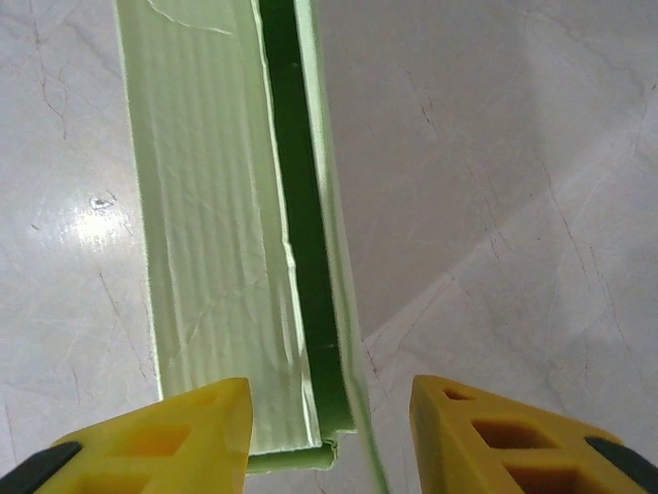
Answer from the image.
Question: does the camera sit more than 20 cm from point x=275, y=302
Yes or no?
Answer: No

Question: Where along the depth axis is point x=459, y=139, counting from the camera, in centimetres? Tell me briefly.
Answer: Roughly 19.5 cm from the viewpoint.

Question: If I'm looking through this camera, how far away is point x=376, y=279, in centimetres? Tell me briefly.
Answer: About 19.6 cm from the camera.

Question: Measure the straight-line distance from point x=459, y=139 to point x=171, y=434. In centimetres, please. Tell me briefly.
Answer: Close to 17.7 cm.

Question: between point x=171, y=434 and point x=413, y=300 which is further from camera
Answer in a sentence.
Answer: It would be point x=413, y=300.

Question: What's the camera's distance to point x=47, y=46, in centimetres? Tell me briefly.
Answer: Roughly 20.4 cm from the viewpoint.

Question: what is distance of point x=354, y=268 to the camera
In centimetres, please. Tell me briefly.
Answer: Around 19.6 cm.

